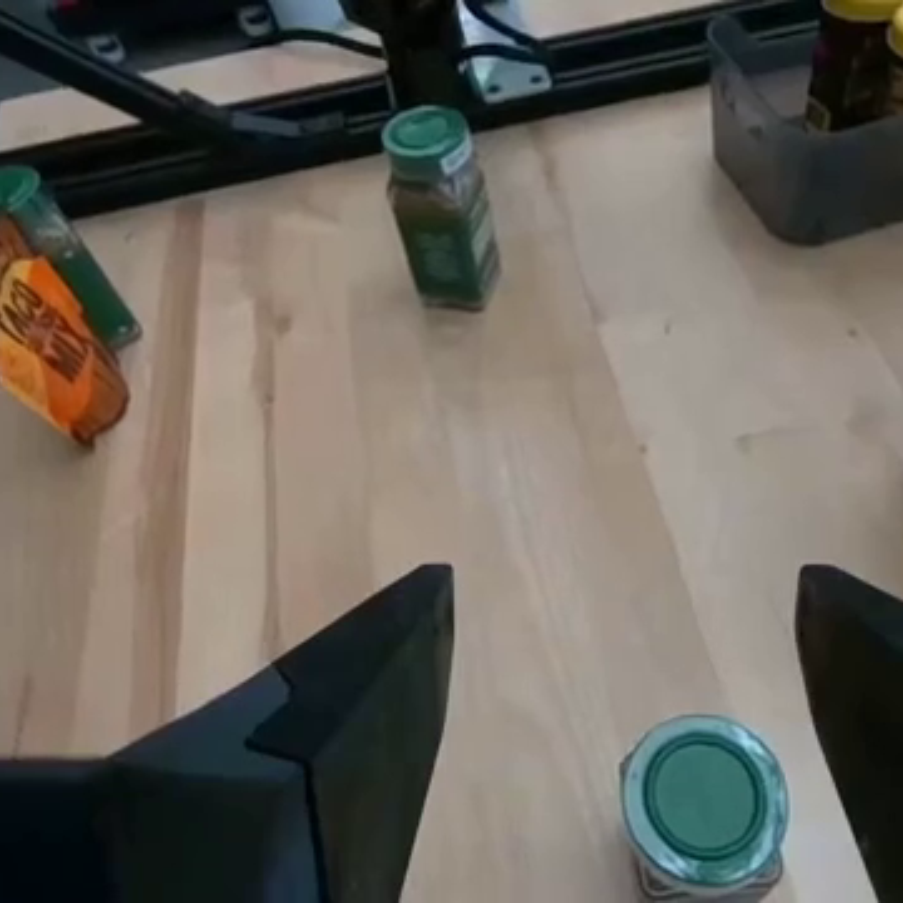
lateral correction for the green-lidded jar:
Right by 0.031 meters.
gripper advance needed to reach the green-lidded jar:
0.075 meters.
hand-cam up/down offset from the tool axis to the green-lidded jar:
Down by 0.108 meters.
